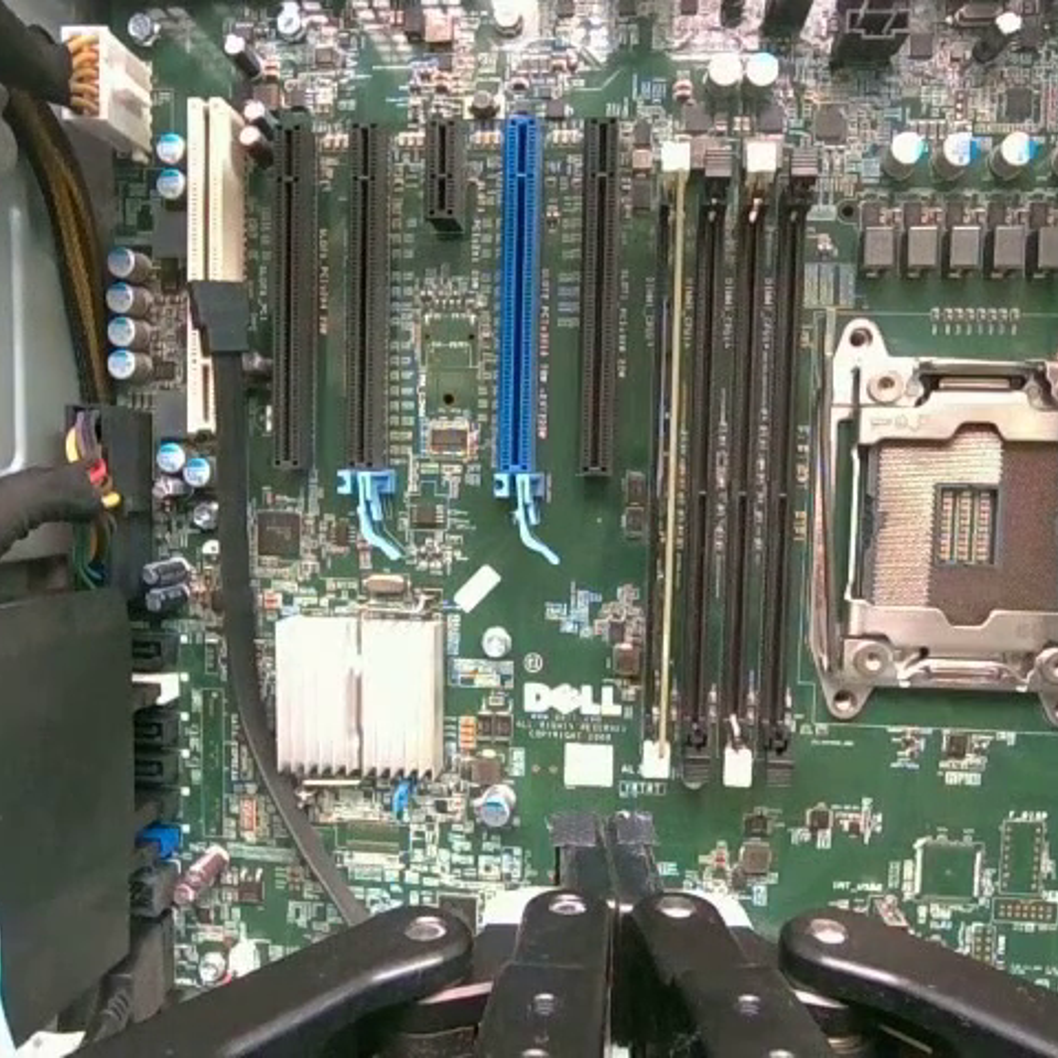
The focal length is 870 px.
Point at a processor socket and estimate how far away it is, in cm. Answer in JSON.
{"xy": [968, 497], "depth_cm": 22.0}
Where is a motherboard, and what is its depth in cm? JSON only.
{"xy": [721, 486], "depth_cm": 22.7}
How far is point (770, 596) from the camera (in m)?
0.226
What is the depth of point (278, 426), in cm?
23.0
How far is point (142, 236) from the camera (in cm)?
23.9
